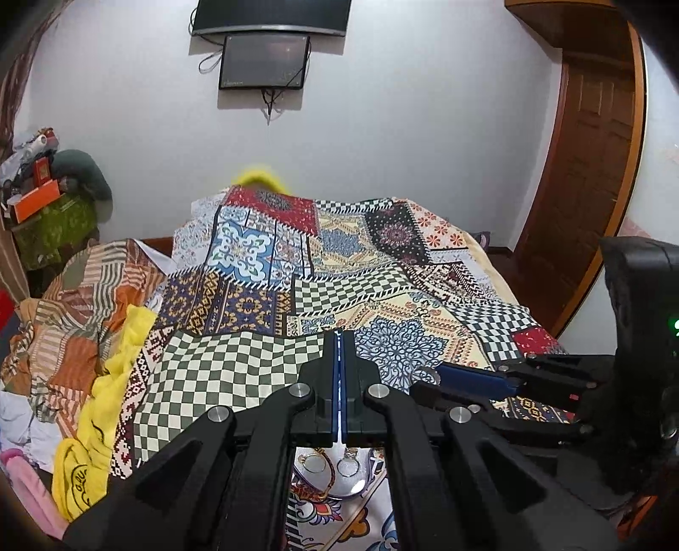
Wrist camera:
Given the spot at (382, 424) and the spot at (510, 256), return the one farther from the camera.
The spot at (510, 256).
Distance of the spot at (256, 104) from the lens? Round it.
Approximately 102 centimetres.
between the spot at (237, 224) and the spot at (303, 424) which is further from camera
The spot at (237, 224).
Distance of the spot at (256, 104) relative to the spot at (303, 424)? Round it.
Approximately 134 centimetres.
Compute the depth of the spot at (353, 466) in camera coordinates. Round it.
Approximately 18 centimetres.
What's the distance between the spot at (510, 256) and the spot at (360, 149)? Round it.
Approximately 163 centimetres.
The spot at (360, 149) — depth? Round it.
Approximately 129 centimetres.
Distance of the spot at (353, 466) relative to the spot at (237, 224)? Round it.
Approximately 47 centimetres.
